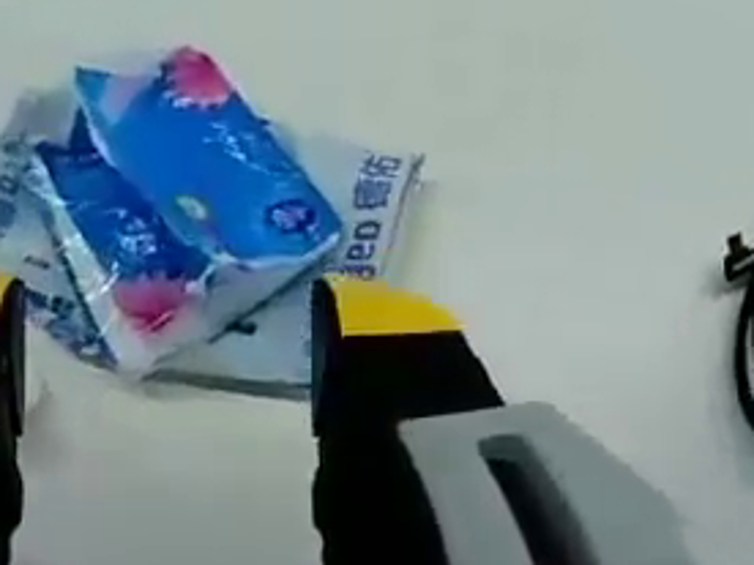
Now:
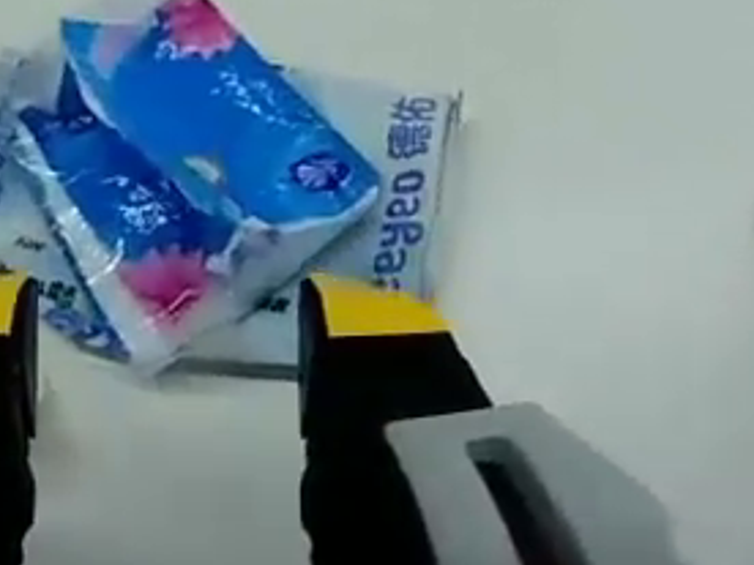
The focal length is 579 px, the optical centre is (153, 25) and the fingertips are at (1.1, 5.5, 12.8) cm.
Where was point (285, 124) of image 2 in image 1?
[266, 172]
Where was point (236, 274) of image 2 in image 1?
[210, 299]
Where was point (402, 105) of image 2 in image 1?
[371, 162]
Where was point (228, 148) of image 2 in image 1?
[214, 190]
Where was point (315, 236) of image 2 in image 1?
[282, 271]
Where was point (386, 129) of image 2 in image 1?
[353, 182]
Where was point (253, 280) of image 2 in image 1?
[225, 305]
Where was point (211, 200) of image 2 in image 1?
[194, 235]
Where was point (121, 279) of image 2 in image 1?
[114, 298]
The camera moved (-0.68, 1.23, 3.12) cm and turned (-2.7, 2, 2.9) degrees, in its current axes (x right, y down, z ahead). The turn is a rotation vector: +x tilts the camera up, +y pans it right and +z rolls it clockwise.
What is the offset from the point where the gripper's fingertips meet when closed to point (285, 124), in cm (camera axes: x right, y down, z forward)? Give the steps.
Match in image 1: (266, 172)
Lens distortion: small
Without the rotation = (266, 172) rotated by (2.7, -2, -2.9) degrees = (251, 137)
Parallax in x = 251 - 285 = -34 px
Pixels from centre = 251 - 153 = 98 px
Depth = (focal length × move right - pixels from centre × move ahead) / parallax = (579 × (-0.68) - 98 × 3.12) / (-34) = (-393.72 - 305.76) / (-34) = -699.48 / (-34) = 20.6 cm
Right of the camera = (x - centre x) × depth / focal length = (285 - 153) × 20.6 / 579 = 4.7 cm
Down from the camera = (y - centre y) × depth / focal length = (124 - 25) × 20.6 / 579 = 3.5 cm
Offset = (right, down, depth) - fingertips = (4.7, 3.5, 20.6) - (1.1, 5.5, 12.8) = (3.6, -2.0, 7.8) cm
Is that point where the fingertips would close? no
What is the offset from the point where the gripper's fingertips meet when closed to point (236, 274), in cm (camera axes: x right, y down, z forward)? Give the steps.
Match in image 1: (210, 299)
Lens distortion: noticeable, but triangulation still works here
Without the rotation = (210, 299) rotated by (2.7, -2, -2.9) degrees = (201, 263)
Parallax in x = 201 - 236 = -35 px
Pixels from centre = 201 - 153 = 48 px
Depth = (focal length × move right - pixels from centre × move ahead) / parallax = (579 × (-0.68) - 48 × 3.12) / (-35) = (-393.72 - 149.76) / (-35) = -543.48 / (-35) = 15.5 cm
Right of the camera ≈ 2.4 cm
Down from the camera ≈ 7.2 cm
Offset = (right, down, depth) - fingertips = (2.4, 7.2, 15.5) - (1.1, 5.5, 12.8) = (1.3, 1.7, 2.7) cm
Is that point where the fingertips would close? no
